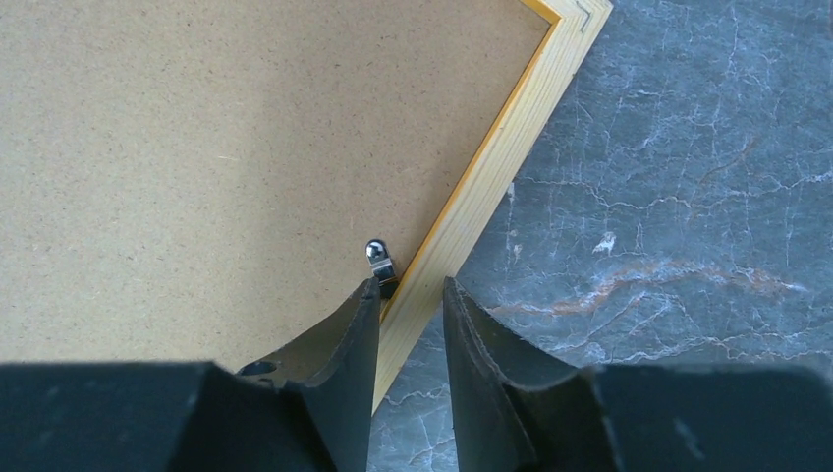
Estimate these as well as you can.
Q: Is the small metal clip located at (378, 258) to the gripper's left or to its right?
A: Left!
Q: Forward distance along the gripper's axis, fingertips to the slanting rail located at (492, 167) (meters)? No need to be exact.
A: That'd be 0.03 meters.
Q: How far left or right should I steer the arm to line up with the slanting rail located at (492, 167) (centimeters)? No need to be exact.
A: Just about 3 centimeters to the right.
